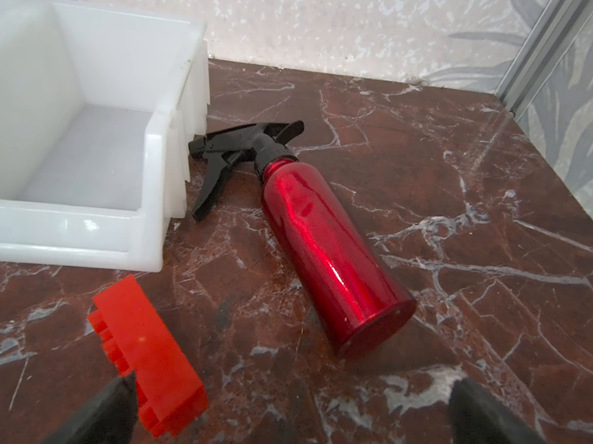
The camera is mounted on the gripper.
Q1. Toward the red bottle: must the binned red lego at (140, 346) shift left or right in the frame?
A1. Right

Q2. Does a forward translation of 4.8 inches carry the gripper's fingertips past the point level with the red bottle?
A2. Yes

